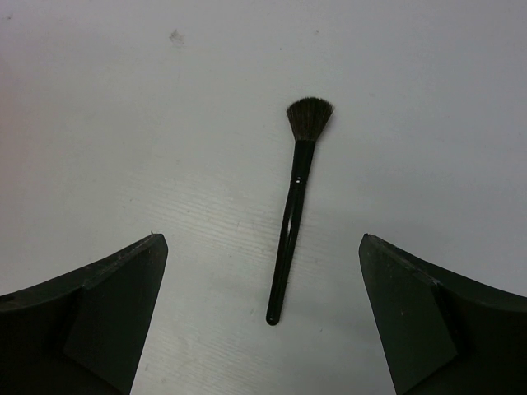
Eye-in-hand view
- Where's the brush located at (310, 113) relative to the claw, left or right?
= right
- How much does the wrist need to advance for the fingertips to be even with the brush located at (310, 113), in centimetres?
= 15.5
